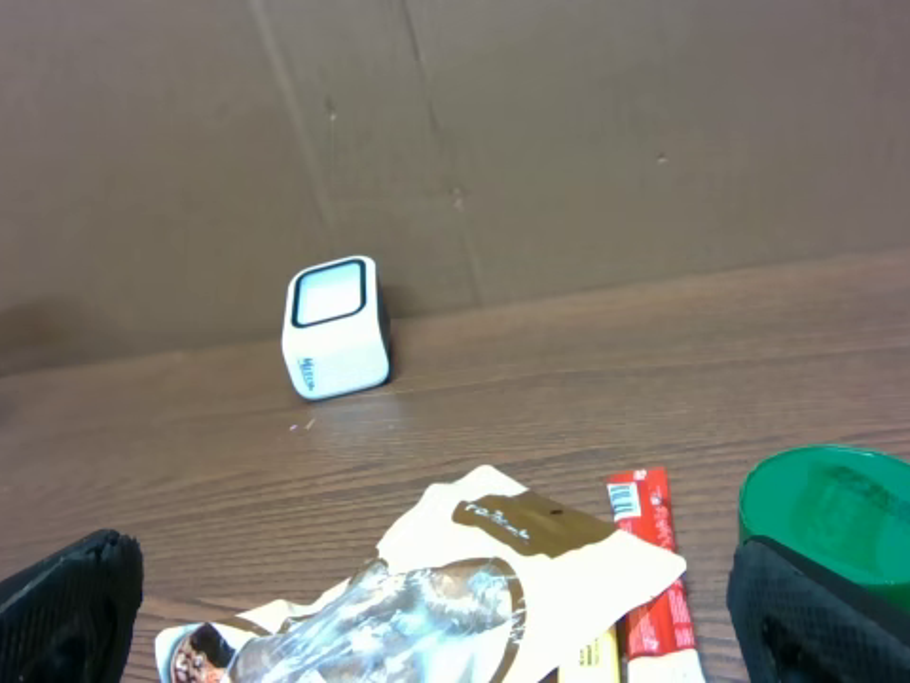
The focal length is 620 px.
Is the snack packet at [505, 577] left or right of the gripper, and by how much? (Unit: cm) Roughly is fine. right 3
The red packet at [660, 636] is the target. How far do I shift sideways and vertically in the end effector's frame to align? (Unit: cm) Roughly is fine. right 9, down 15
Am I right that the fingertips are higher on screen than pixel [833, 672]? yes
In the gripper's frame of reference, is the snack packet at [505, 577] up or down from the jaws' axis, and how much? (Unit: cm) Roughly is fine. down 15
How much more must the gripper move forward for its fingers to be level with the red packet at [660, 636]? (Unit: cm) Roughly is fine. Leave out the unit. 11
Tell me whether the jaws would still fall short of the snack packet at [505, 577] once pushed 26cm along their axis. no
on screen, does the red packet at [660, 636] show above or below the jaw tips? below
